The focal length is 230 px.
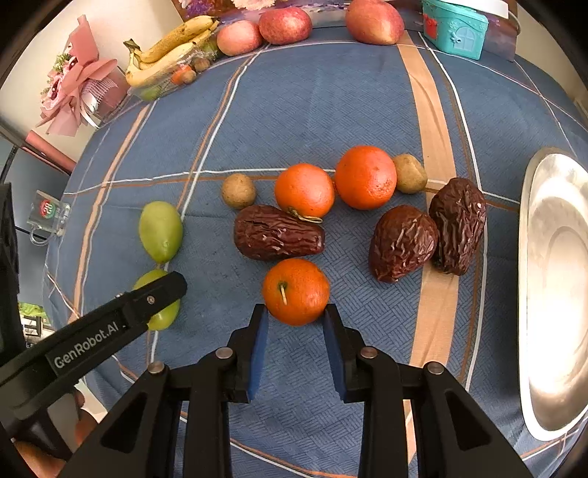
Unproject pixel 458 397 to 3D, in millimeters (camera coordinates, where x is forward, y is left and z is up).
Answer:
(47, -54, -47)

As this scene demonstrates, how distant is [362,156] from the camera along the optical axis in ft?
0.360

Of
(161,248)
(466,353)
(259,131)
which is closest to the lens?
(466,353)

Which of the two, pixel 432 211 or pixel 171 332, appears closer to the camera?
pixel 432 211

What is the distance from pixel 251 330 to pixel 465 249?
0.372 ft

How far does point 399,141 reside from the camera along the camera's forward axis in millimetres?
137

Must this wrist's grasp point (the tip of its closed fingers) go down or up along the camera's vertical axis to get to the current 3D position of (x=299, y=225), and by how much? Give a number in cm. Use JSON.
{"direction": "up", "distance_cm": 5.1}

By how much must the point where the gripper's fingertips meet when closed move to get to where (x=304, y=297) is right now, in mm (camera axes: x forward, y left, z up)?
(-23, -4, 15)

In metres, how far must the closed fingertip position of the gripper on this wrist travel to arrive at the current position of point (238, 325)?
0.040

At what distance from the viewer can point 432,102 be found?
0.132 metres

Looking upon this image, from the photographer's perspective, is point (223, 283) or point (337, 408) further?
point (223, 283)

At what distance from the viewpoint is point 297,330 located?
0.129 meters

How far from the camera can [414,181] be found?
11.5cm

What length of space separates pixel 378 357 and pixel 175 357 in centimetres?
15.1

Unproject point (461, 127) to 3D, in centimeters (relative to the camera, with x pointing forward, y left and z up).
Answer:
(12.2, -13.4, 10.0)

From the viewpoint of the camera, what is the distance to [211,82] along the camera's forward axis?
231 millimetres

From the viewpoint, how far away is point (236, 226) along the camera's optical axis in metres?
0.128

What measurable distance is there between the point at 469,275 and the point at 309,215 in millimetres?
104

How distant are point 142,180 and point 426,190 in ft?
0.931

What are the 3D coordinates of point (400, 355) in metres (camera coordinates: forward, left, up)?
(0.108, -0.061, -0.058)

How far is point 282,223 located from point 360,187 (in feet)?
0.151

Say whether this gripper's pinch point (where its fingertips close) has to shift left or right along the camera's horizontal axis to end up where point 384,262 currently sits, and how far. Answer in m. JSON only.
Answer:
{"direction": "right", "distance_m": 0.044}

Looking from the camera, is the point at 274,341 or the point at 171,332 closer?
the point at 274,341

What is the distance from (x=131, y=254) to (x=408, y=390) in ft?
0.809

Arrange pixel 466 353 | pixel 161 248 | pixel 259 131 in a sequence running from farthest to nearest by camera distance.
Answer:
pixel 259 131 → pixel 161 248 → pixel 466 353

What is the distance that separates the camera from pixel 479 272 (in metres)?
0.103

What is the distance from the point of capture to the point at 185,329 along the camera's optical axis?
150 mm
